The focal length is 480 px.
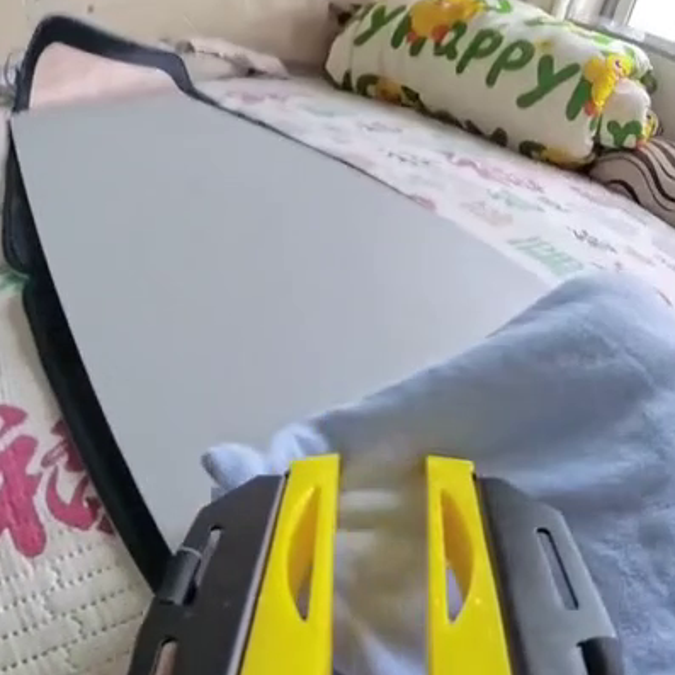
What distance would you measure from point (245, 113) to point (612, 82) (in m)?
1.071

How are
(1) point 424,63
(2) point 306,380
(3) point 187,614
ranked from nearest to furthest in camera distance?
(3) point 187,614
(2) point 306,380
(1) point 424,63

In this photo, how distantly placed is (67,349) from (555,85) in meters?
1.492

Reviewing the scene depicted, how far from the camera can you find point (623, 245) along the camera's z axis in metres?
0.812

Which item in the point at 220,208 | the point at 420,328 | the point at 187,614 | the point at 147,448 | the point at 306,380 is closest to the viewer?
the point at 187,614

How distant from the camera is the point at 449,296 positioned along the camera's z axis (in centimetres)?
42.7

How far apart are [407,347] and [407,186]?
1.637 feet

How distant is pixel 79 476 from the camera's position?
231 millimetres

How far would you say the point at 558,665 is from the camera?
0.185 feet

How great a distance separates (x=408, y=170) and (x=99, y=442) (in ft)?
2.475

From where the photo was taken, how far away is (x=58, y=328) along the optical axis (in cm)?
31.9

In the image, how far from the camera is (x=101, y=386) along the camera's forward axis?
0.873ft

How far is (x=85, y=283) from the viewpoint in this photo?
363 millimetres

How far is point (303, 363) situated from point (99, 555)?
0.171 m

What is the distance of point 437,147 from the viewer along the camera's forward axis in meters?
1.107

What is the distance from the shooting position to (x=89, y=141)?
75.3cm

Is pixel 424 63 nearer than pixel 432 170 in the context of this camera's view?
No

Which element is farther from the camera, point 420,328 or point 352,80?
point 352,80

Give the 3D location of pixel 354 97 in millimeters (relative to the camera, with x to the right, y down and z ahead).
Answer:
(47, -860, 1627)

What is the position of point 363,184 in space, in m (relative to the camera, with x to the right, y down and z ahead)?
(0.034, -0.224, 0.688)

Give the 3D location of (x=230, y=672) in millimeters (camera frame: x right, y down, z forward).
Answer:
(-18, 50, 60)

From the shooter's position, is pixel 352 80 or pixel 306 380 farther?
pixel 352 80

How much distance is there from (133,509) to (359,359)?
0.572 ft
